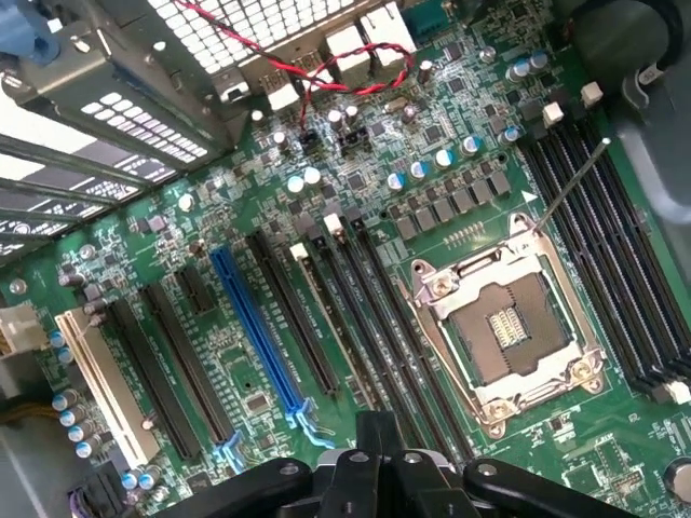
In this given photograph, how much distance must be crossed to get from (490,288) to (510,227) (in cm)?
3.3

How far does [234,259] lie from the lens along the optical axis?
0.22 m

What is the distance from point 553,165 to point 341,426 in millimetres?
173

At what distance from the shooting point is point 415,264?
0.718 feet

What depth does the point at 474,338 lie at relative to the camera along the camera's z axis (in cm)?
21.9

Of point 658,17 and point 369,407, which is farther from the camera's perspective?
point 369,407

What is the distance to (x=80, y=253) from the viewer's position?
0.726ft

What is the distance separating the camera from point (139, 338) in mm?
220

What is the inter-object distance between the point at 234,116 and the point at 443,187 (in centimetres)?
11.3

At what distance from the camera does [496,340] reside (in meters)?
0.22

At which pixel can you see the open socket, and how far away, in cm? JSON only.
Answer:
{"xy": [501, 328], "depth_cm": 22.0}

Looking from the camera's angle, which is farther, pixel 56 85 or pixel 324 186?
pixel 324 186

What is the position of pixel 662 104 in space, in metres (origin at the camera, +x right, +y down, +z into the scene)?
(0.141, -0.071, 0.187)

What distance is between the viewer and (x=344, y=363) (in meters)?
0.22

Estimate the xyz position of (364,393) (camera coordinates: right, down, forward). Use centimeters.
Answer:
(1.0, 6.8, 22.2)

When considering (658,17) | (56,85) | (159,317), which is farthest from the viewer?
(159,317)

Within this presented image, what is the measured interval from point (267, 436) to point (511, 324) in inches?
5.57

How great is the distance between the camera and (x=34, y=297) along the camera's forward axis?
8.80 inches
